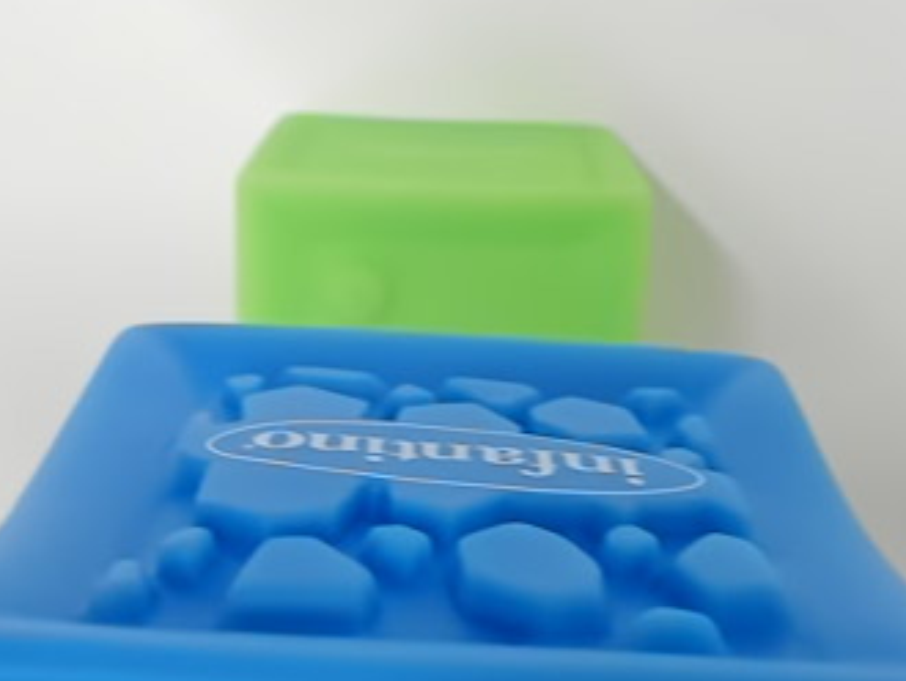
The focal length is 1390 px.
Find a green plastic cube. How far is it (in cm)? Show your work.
Pixel: (479, 226)
Opposite edges: (241, 215), (649, 235)
Size in pixels = sqrt((649 - 241)**2 + (235 - 215)**2) = 408 px
Physical size ~ 5.2 cm
Depth = focal length * physical size / size in pixels = 1390 * 5.2 / 408 = 17.7 cm
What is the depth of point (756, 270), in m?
0.231
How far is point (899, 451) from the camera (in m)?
0.240
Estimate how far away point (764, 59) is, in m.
0.222
